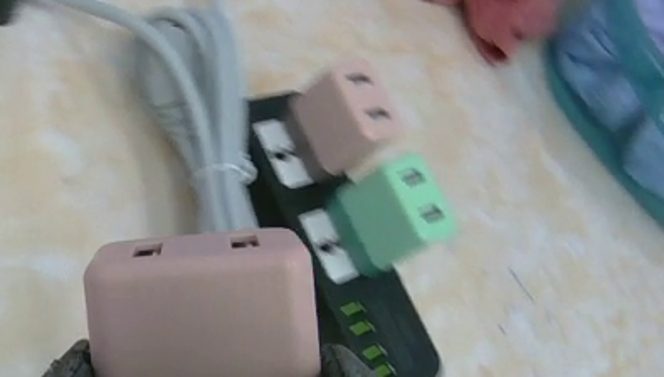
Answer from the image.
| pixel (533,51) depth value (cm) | 58.6 |
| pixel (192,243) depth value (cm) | 12.8 |
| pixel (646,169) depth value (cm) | 57.5 |
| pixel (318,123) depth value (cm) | 34.0 |
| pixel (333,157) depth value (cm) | 34.1 |
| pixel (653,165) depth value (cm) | 57.5 |
